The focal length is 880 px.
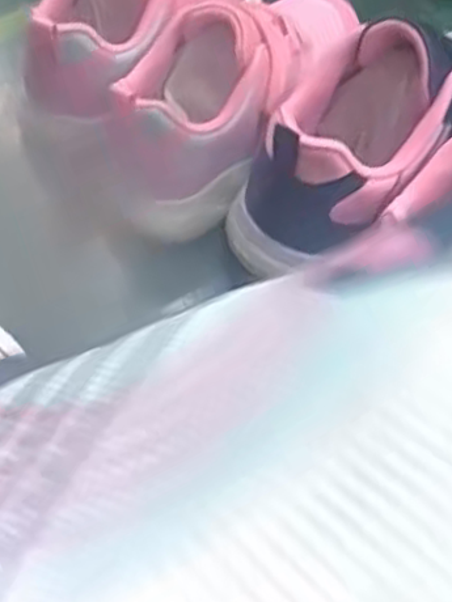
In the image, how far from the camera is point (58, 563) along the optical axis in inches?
4.71

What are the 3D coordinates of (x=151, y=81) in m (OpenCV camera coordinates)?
(-0.039, -0.113, 0.447)

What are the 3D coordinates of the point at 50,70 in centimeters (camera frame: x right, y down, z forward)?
(-8.8, -11.6, 43.6)

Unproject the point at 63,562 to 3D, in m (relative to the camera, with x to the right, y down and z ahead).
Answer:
(-0.021, 0.033, 0.120)

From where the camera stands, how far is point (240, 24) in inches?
16.21

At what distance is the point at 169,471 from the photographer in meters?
0.12

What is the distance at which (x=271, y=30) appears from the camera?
17.60 inches

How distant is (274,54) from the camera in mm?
428

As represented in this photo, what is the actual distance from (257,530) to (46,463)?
32 millimetres

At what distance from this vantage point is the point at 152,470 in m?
0.12

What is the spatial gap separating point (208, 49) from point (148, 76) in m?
0.03

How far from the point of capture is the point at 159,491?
123 mm

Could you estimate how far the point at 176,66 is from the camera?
0.44 meters

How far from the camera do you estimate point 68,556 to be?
4.72 inches
